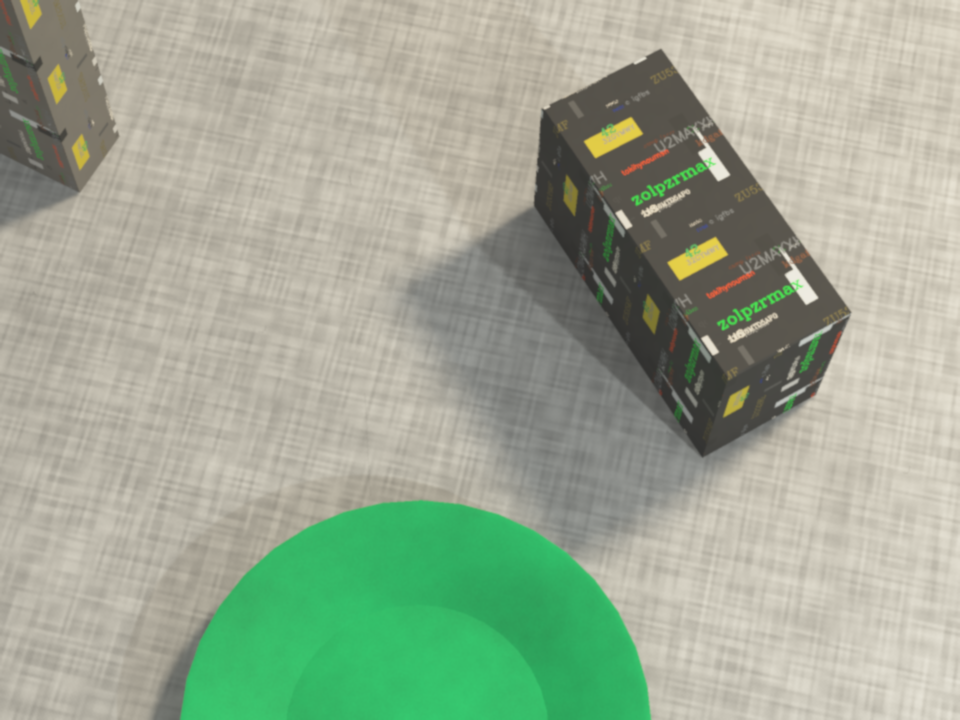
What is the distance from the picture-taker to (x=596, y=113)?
90.7cm

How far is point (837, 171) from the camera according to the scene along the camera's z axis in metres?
1.005

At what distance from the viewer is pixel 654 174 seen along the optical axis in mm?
895

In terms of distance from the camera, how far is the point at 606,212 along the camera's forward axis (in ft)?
2.937

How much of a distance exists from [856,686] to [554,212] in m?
0.266

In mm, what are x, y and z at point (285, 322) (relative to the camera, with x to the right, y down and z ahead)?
(-94, -18, 968)

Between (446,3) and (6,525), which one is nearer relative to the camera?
(6,525)

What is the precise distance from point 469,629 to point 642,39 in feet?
1.082

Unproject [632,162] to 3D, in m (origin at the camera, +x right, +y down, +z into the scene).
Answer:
(0.069, -0.089, 0.897)

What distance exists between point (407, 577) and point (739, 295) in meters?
0.198

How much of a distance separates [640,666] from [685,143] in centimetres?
23.5

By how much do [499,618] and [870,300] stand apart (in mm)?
245

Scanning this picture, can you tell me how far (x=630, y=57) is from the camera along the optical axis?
1.031 metres

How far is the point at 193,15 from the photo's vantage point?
3.403 feet

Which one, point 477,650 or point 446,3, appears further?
point 446,3

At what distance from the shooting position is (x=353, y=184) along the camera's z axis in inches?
39.31

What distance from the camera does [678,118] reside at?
90.7 cm

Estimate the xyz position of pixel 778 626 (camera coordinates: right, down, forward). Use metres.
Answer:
(0.136, 0.122, 0.910)

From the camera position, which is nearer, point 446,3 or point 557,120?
point 557,120

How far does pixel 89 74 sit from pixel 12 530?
217mm

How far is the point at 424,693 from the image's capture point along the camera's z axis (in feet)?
2.923
